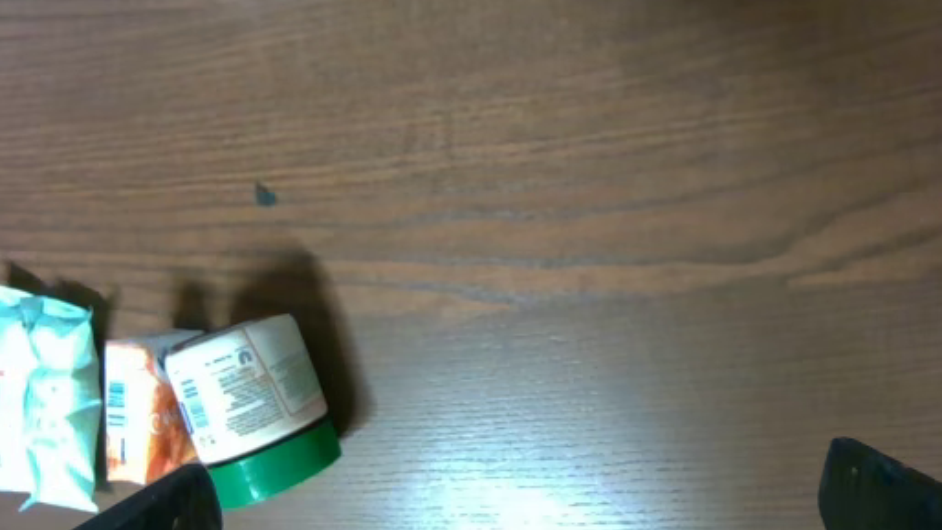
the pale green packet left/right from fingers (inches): left: 11
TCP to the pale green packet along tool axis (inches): 8
